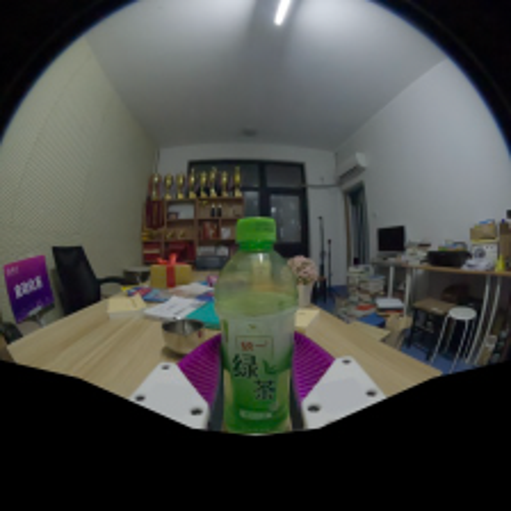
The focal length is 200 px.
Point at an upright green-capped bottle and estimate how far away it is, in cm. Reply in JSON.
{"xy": [256, 320], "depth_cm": 10.9}
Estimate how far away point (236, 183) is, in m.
3.402
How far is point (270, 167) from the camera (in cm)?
369.1
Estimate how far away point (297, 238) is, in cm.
381.6
